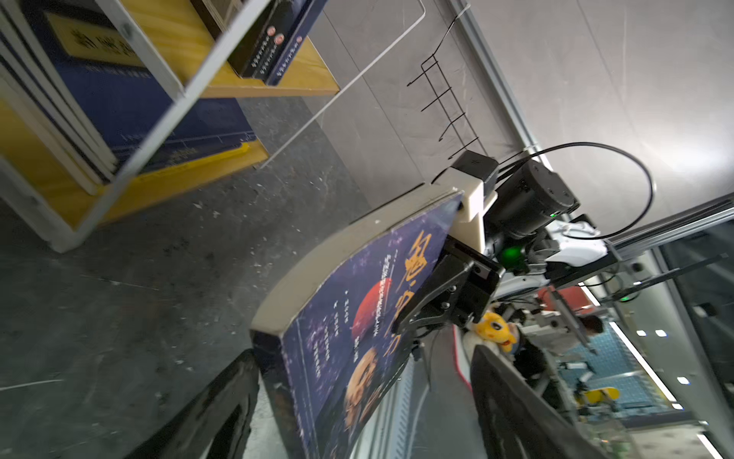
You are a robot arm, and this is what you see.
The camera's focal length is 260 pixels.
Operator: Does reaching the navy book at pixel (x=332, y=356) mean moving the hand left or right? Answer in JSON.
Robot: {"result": "left"}
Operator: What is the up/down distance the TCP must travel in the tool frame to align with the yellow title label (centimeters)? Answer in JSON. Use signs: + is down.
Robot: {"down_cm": -11.6}
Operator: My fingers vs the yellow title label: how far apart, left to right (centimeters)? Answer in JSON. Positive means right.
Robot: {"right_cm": -24.4}
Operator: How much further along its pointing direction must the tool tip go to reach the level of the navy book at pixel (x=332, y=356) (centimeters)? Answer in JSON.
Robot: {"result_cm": 1.6}
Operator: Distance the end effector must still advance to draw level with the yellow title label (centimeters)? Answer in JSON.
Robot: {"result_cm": 21.3}
